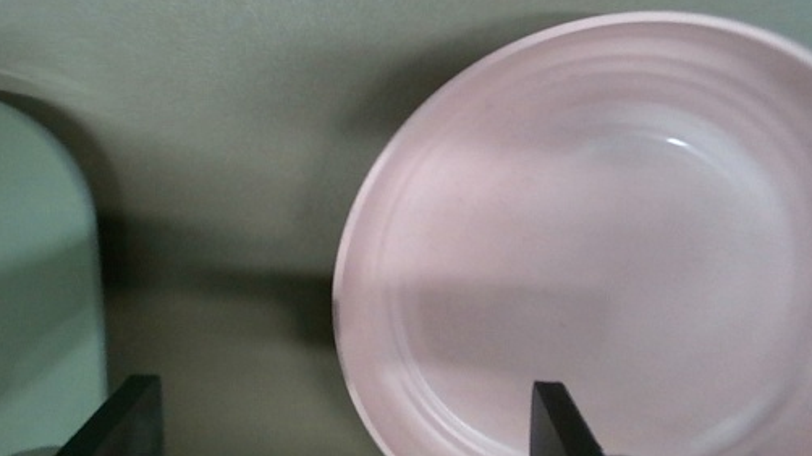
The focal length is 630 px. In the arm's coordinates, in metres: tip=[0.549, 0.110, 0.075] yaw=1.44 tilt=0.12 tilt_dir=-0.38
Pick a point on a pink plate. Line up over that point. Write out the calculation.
Pink plate: pixel (638, 211)
Spot straight below the gripper: (363, 317)
Gap right in the picture ≈ 0.100 m
Gap up in the picture ≈ 0.034 m
Picture right, in the arm's axes = (cos(yaw), sin(yaw)) = (cos(1.44), sin(1.44)) = (0.130, 0.991)
Picture up, in the arm's axes = (-sin(yaw), cos(yaw)) = (-0.991, 0.130)
Move = gap right · picture right + gap up · picture up = 0.100 · (0.130, 0.991) + 0.034 · (-0.991, 0.130) = (-0.021, 0.104) m
Target = tip + move = (0.549, 0.110) + (-0.021, 0.104) = (0.528, 0.214) m
Distance to move = √((-0.021)² + 0.104²) = 0.106 m
Lined up before the move (within 0.02 m)? 0.106 ≥ 0.02, so no
